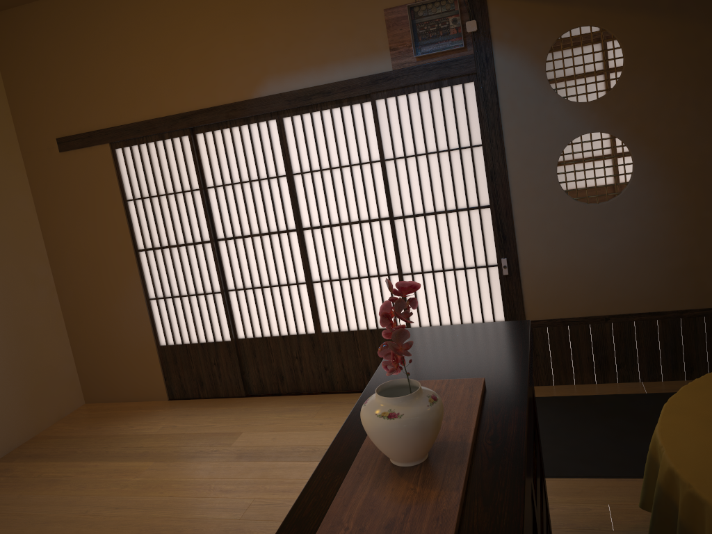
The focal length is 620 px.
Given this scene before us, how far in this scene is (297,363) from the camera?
176 inches

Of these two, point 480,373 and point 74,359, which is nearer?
point 480,373

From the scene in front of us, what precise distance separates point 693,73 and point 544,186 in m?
0.98

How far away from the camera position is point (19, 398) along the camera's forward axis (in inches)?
175

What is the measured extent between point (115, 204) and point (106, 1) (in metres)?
1.41

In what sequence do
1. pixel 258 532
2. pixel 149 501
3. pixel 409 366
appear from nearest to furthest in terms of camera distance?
pixel 409 366 → pixel 258 532 → pixel 149 501

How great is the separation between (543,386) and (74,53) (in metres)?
3.95

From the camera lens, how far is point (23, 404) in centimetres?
447

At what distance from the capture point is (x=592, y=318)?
12.4ft

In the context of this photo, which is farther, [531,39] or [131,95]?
[131,95]

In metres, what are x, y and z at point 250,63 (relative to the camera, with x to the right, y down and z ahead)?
(-0.69, -1.22, 4.04)

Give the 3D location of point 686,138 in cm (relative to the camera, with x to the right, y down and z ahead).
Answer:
(184, -62, 343)

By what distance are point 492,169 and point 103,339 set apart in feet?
10.7

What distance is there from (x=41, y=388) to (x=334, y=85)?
3139 millimetres

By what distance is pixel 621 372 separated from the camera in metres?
3.79

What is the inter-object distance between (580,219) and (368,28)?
1729 mm

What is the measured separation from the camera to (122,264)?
4.65m

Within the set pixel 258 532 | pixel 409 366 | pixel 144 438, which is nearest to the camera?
pixel 409 366

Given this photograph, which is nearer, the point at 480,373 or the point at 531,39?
the point at 480,373

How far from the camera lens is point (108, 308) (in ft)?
15.7

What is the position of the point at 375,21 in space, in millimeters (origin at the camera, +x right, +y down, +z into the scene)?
(117, -1389, 3766)

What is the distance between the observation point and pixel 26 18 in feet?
14.6

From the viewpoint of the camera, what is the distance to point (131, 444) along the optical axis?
4106 mm
